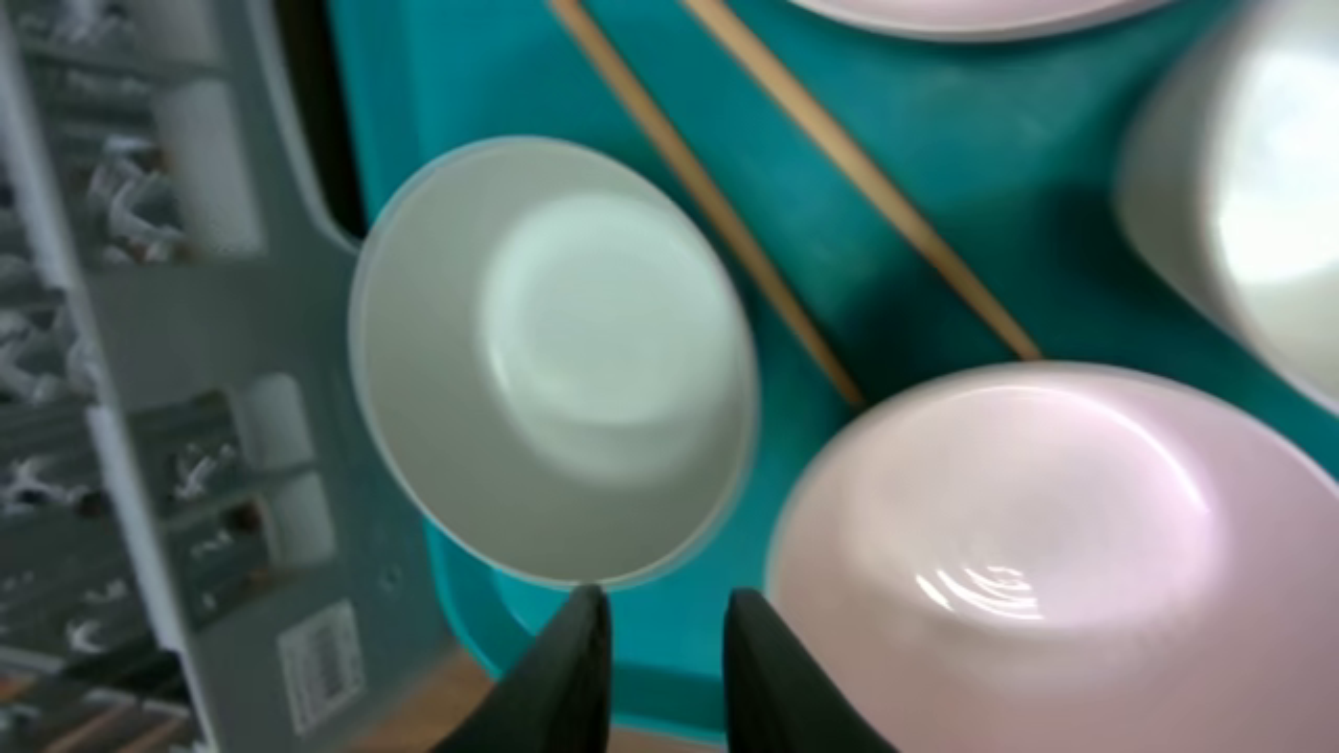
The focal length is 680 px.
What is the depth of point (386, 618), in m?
0.232
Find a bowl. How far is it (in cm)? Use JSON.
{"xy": [551, 346], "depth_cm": 22.5}
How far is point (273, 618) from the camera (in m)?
0.196
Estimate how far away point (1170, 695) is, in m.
0.164
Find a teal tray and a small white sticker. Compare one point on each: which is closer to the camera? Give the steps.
Teal tray: at (988, 124), depth ~ 16.9 cm
Small white sticker: at (319, 645), depth ~ 20.9 cm
Compare the depths: 16.9 < 20.9
Closer: teal tray
